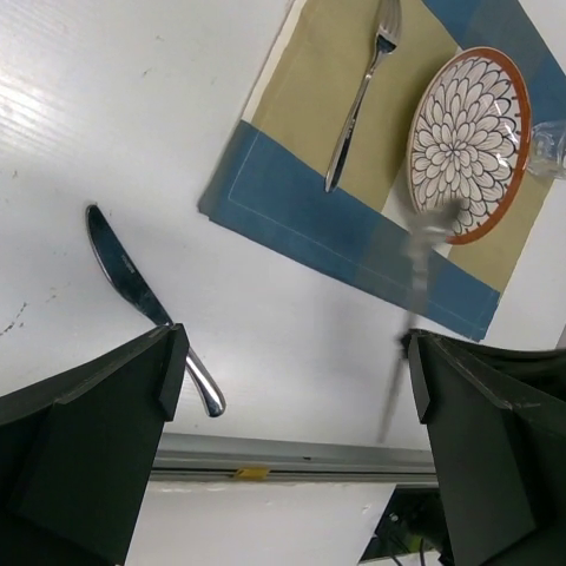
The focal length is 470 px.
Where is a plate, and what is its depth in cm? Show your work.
Pixel: (469, 140)
Endpoints: (469, 50), (469, 242)
Apparent size = 242 − 50 = 192 px
Physical size ≈ 20.3 cm
Depth = focal length × physical size ÷ apparent size = 470 × 20.3 ÷ 192 = 49.7 cm
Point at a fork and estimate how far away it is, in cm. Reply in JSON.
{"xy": [390, 17], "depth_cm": 42.1}
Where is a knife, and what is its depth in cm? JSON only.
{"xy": [113, 258], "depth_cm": 34.3}
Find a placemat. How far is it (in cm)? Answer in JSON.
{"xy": [264, 193], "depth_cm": 40.1}
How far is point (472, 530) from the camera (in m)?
0.098
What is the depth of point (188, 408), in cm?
42.2
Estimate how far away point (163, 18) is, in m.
0.319
